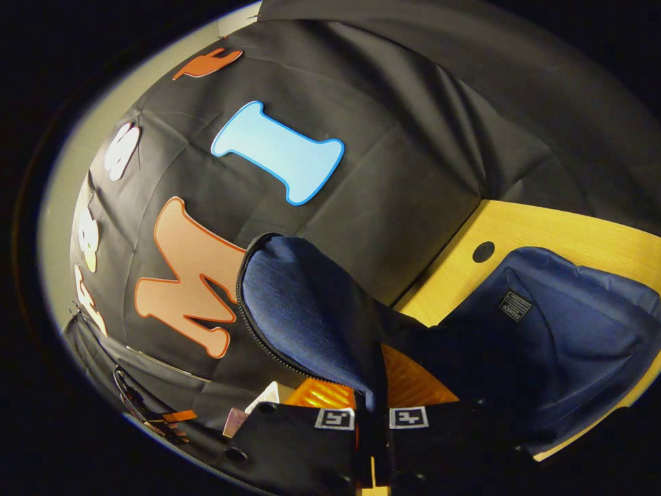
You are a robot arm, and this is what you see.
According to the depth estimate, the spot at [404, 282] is 0.515 meters from the camera.
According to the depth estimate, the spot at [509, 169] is 0.389 meters from the camera.
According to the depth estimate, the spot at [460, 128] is 0.376 meters from the camera.
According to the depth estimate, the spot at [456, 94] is 0.333 meters from the camera.
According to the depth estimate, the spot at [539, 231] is 0.278 meters from the camera.
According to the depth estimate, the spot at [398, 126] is 0.397 meters from the camera.
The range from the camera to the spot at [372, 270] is 0.484 meters.
